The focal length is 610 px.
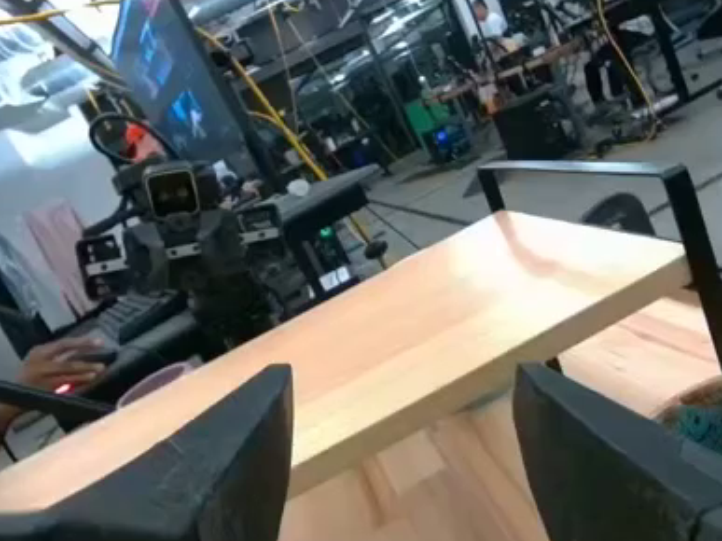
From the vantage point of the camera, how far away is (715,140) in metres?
3.427

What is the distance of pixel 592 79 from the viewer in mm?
4475

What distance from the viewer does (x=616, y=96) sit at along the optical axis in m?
4.421

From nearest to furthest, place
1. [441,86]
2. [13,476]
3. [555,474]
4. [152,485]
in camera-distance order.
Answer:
[152,485], [555,474], [13,476], [441,86]

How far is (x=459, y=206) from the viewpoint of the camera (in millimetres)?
4489

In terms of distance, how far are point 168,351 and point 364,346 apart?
0.781 meters

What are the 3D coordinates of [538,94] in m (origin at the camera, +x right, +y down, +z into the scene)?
(1.340, -1.333, 4.587)

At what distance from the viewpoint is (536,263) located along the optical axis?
30.7 cm

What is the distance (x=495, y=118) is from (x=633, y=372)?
4.669 metres

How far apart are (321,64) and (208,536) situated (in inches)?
207.06

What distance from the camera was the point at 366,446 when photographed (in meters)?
0.232

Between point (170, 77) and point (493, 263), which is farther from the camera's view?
point (170, 77)

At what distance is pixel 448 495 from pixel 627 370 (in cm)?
16.7

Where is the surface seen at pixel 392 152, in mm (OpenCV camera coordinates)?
(273, -1026, 5252)

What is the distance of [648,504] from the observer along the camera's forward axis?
6.5cm

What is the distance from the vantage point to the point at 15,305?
3889 millimetres

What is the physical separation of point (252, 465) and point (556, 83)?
491.6 centimetres

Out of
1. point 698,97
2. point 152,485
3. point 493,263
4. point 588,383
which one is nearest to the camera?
point 152,485

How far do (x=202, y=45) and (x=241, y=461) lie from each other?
106.8 cm

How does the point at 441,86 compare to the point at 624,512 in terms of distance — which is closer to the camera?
the point at 624,512

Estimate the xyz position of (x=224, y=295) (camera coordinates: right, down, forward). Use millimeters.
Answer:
(-156, 29, 687)

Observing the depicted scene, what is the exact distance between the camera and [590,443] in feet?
0.252
